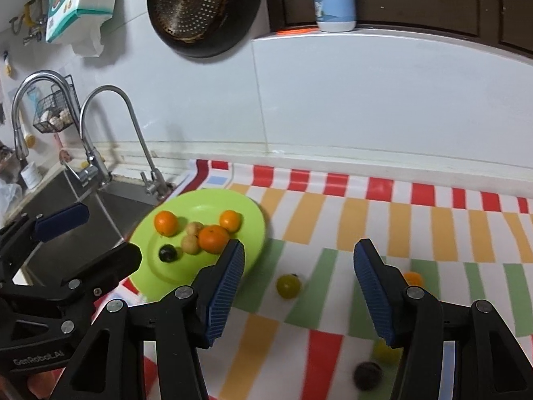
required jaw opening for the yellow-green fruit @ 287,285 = 0.03 metres
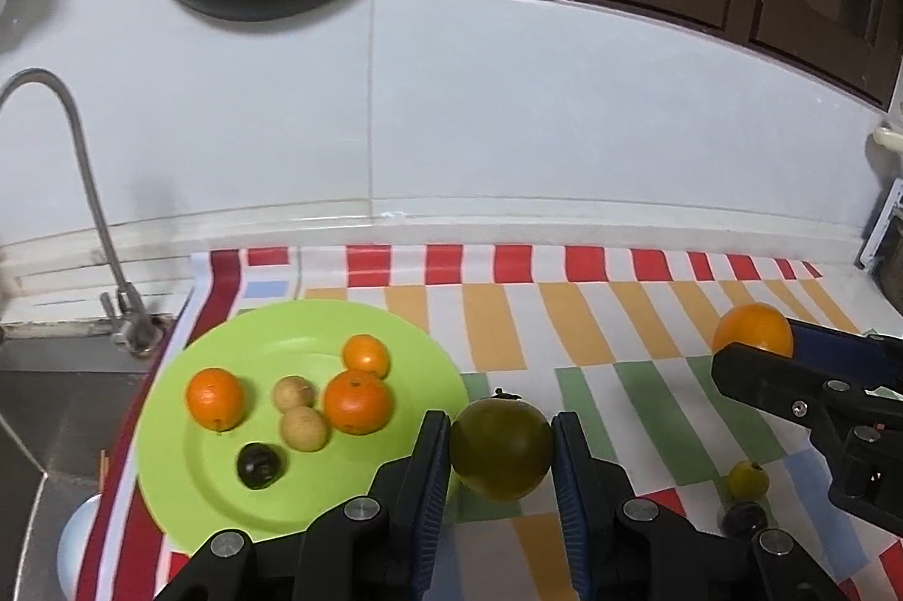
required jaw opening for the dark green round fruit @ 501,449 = 0.03 metres
